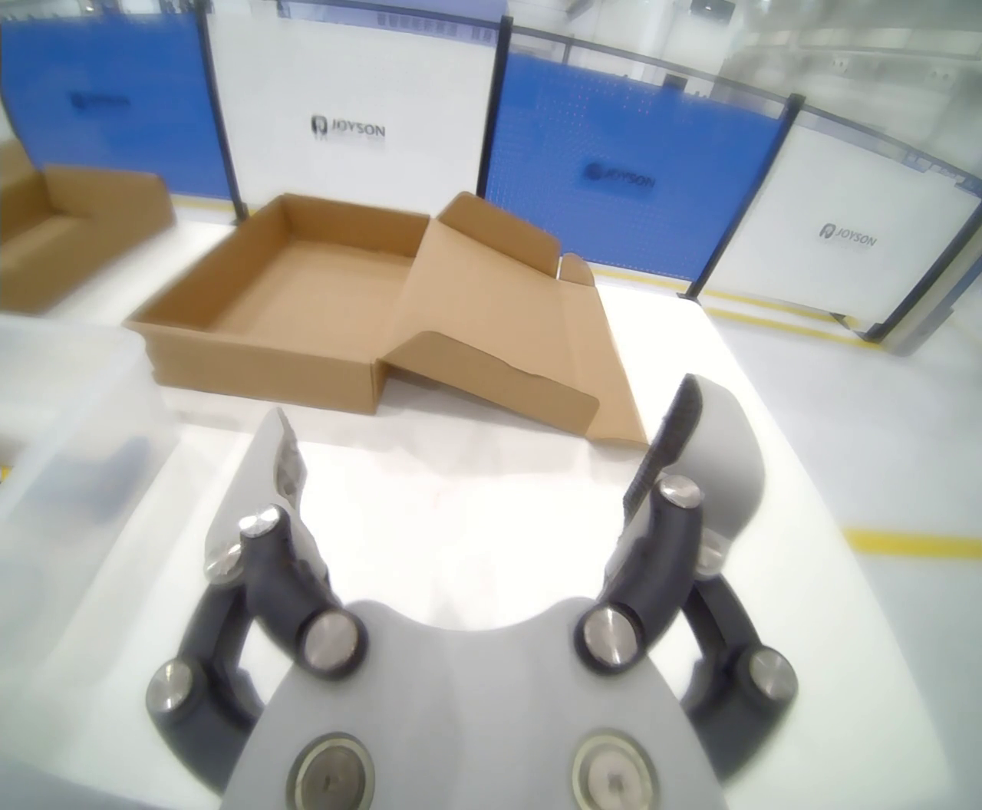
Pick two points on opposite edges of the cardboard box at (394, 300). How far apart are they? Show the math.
Actual span ≈ 48.9 cm
Endpoints: (185, 276), (607, 325)
Span in the image = √((607 - 185)² + (325 - 276)²) = 425 px
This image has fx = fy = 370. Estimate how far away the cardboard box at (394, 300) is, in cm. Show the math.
Depth = focal length × actual span / span in the image = 370 × 48.9 / 425 = 42.6 cm
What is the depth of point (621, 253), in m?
2.355
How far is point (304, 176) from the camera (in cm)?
216.4
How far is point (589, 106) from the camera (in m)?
1.812
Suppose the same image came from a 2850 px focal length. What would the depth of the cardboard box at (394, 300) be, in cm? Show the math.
Depth = focal length × actual span / span in the image = 2850 × 48.9 / 425 = 327.9 cm
